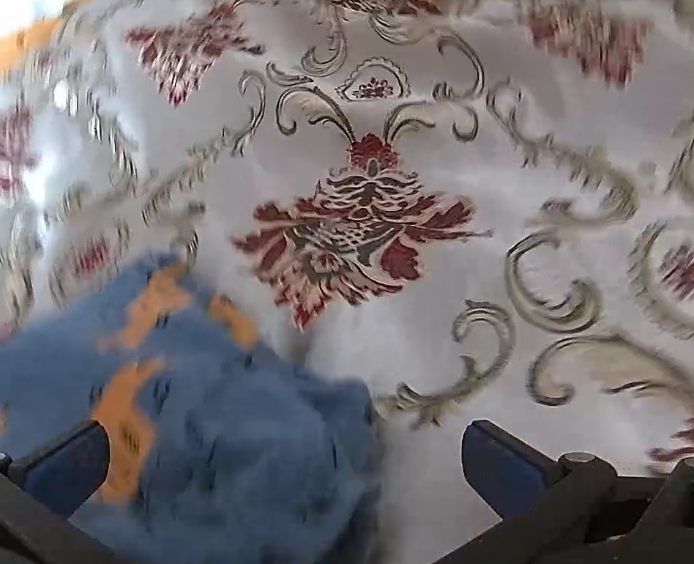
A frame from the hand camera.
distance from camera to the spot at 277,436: 17cm
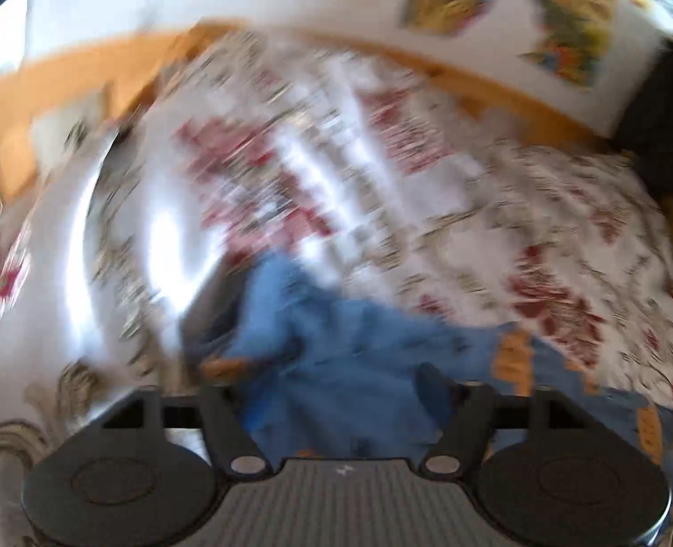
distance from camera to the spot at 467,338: 24cm
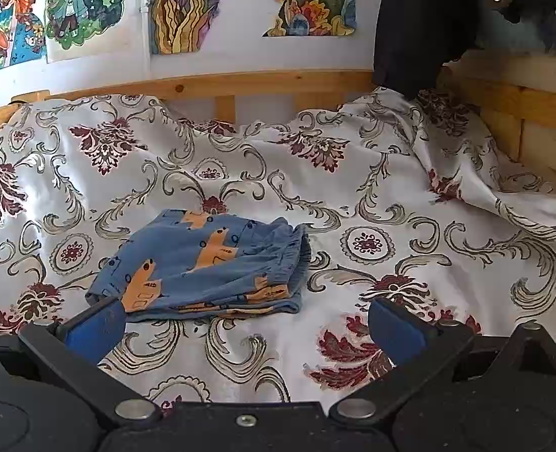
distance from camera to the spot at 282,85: 86cm
